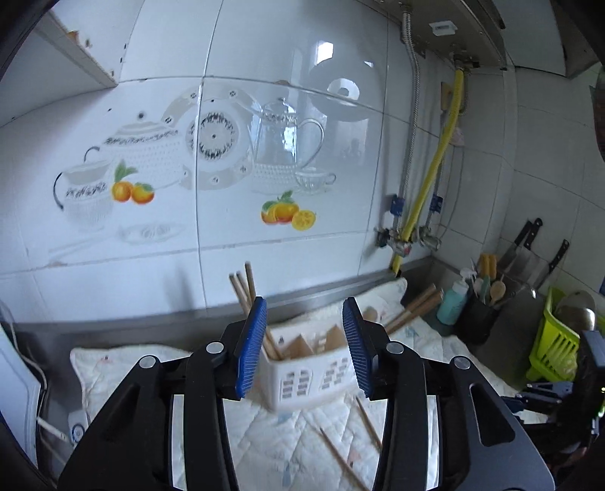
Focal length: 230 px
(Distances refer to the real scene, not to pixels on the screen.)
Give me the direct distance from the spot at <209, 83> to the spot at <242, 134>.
9.2 cm
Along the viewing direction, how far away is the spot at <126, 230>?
That's 25.6 cm.
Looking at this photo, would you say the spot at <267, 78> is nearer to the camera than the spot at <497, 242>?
yes
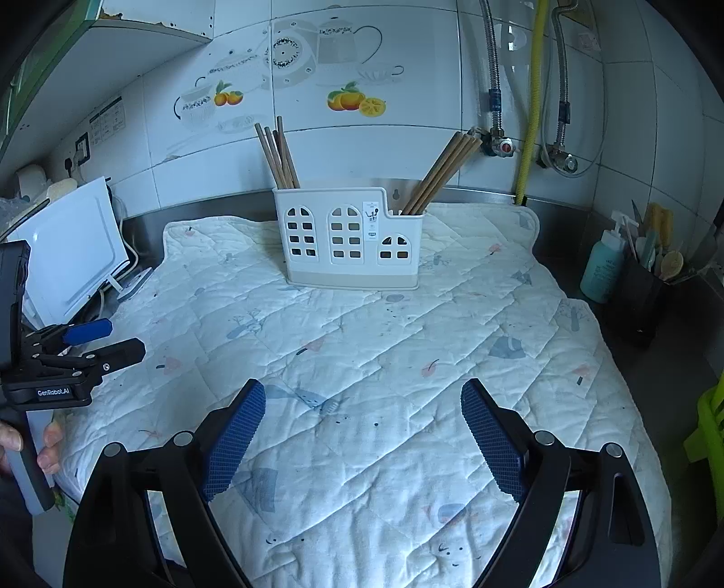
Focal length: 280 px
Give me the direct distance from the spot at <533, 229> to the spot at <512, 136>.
18.1 cm
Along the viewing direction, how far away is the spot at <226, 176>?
That's 47.0 cm.
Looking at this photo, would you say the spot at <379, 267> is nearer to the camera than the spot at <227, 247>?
yes
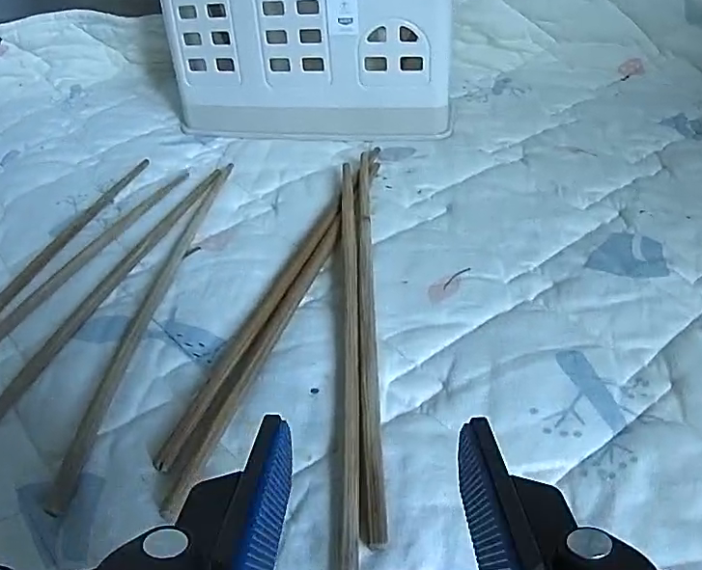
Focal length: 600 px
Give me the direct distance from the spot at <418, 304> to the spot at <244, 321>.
7.8 cm
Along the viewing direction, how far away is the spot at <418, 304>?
That's 26.5 cm.
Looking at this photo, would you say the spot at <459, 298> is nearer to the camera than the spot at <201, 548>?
no
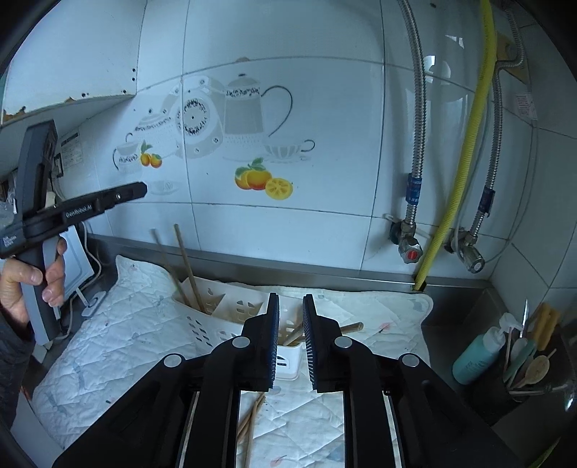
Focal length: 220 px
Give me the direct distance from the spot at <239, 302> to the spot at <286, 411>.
19.0 cm
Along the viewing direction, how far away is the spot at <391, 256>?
That's 37.4 cm.
